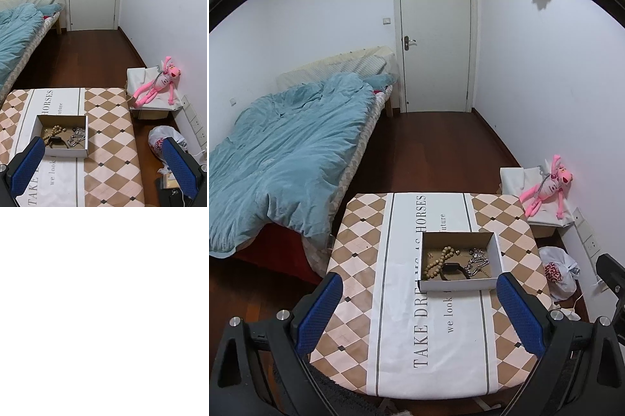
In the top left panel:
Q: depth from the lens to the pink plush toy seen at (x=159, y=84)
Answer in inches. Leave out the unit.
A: 37.4
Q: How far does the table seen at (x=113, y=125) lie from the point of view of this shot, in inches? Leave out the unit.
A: 20.2
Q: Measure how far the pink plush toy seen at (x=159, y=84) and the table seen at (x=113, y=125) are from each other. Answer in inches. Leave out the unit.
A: 23.9
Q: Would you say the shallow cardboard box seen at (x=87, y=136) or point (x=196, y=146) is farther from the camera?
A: point (x=196, y=146)
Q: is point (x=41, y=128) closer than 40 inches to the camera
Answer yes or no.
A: Yes.
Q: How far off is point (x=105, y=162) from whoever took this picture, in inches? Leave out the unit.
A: 16.5
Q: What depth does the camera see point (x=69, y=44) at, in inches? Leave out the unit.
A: 76.4
